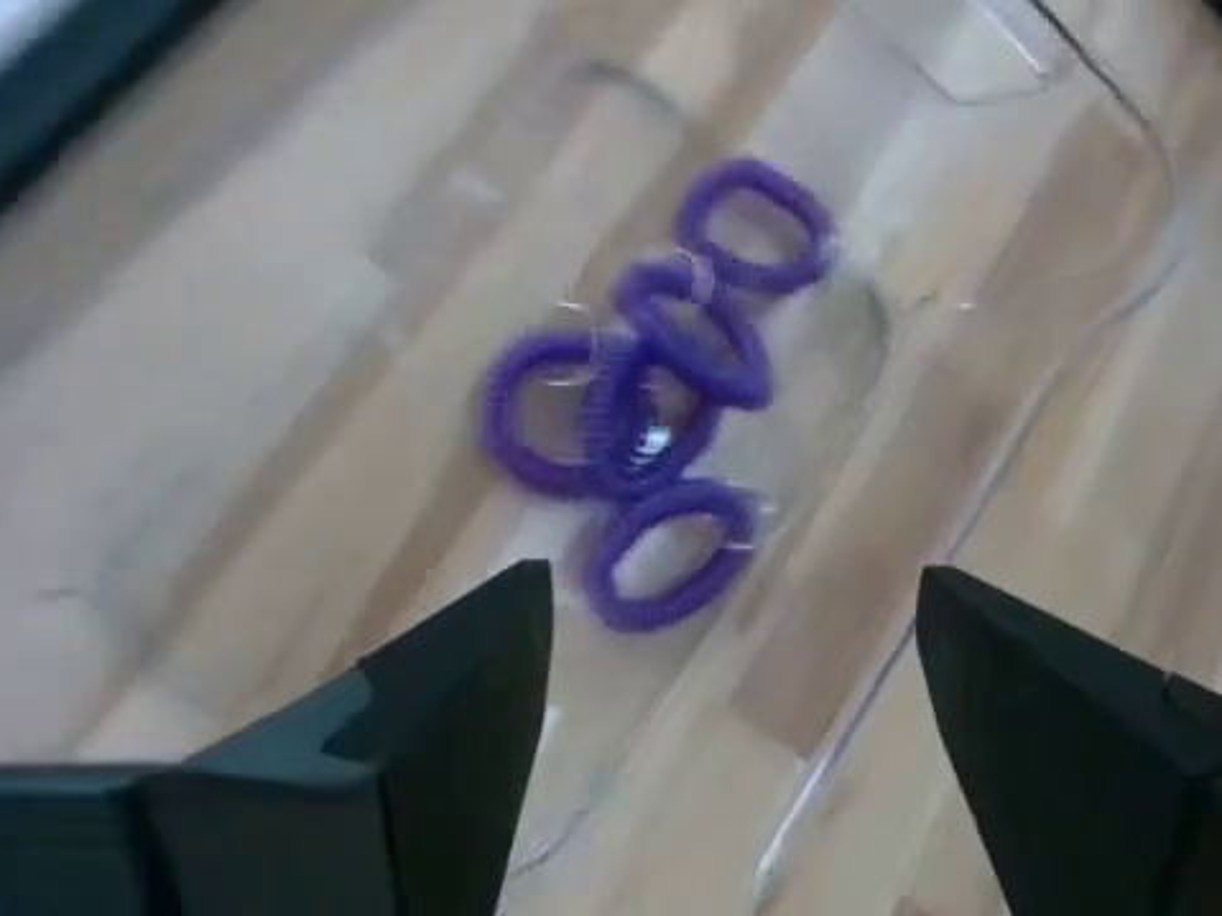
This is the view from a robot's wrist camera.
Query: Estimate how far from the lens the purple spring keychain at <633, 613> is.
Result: That's 25.0 cm.
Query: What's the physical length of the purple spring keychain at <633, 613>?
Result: close to 5.7 cm
